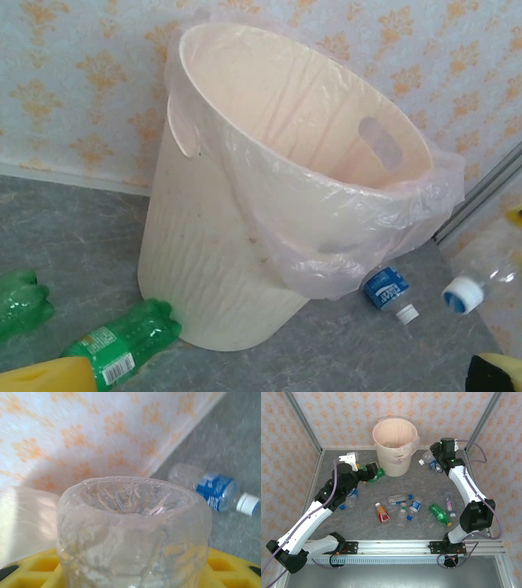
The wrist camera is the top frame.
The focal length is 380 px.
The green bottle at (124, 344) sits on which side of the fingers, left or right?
left
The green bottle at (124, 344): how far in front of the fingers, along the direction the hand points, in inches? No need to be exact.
9 inches
